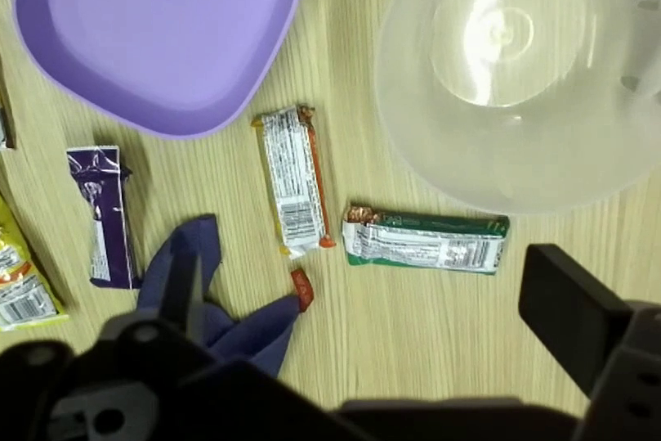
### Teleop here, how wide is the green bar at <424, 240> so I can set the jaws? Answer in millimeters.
I'd put it at 44 mm.

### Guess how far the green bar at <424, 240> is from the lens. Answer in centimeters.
About 47.4 cm.

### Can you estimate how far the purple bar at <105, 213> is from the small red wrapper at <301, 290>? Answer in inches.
Approximately 6.9 in.

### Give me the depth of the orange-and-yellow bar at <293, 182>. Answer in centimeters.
Estimated at 46.0 cm.

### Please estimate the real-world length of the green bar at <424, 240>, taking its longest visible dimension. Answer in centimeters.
It comes to about 12.7 cm.

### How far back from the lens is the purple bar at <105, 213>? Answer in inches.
Its depth is about 18.7 in.

